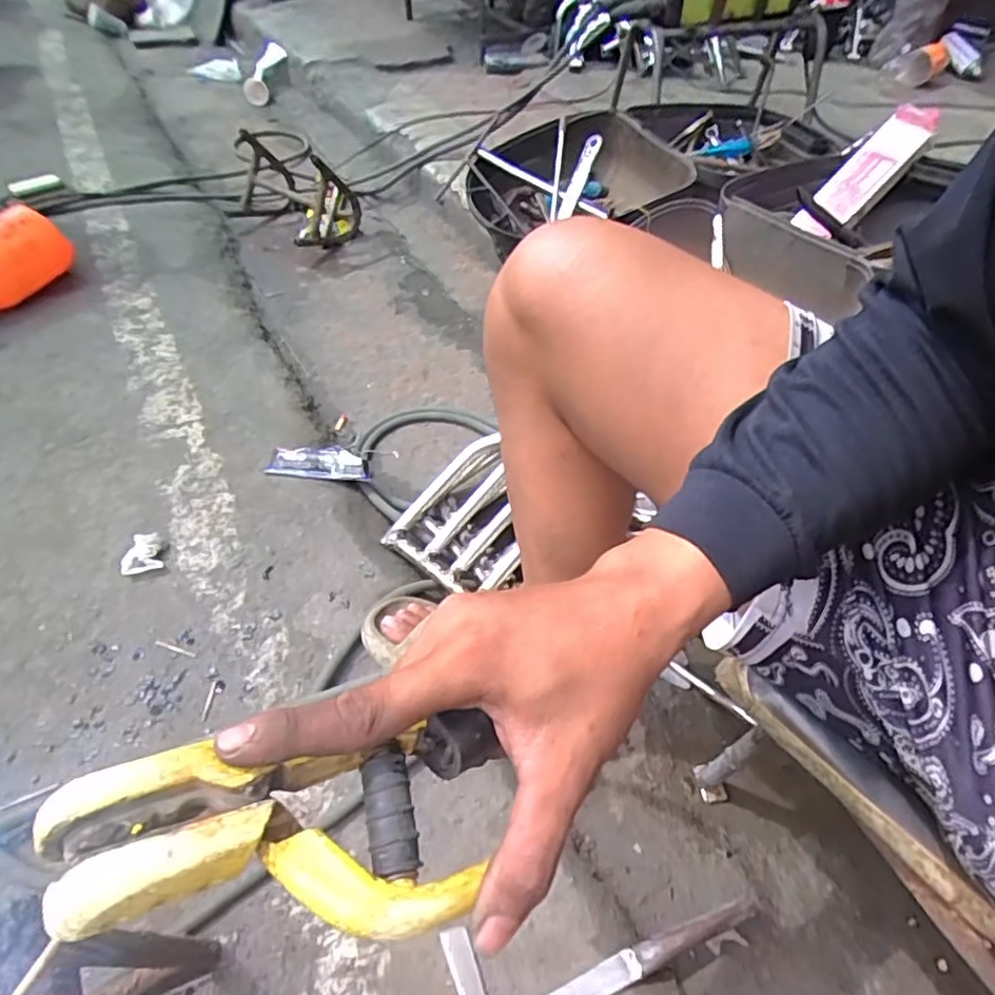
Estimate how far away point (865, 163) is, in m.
1.070
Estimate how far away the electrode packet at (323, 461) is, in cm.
96.9
